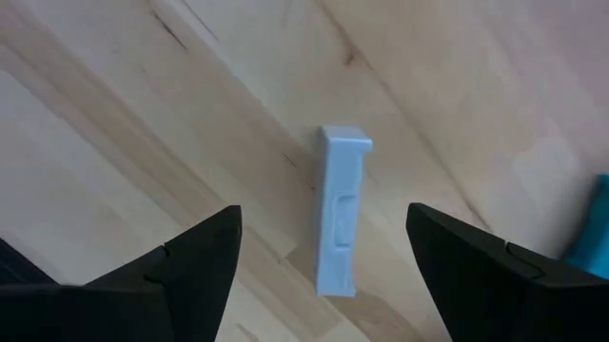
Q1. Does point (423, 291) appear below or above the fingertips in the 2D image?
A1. below

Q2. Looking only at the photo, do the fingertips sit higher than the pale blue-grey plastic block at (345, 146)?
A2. no

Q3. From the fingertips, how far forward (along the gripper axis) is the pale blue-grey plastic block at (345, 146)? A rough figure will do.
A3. about 1 cm

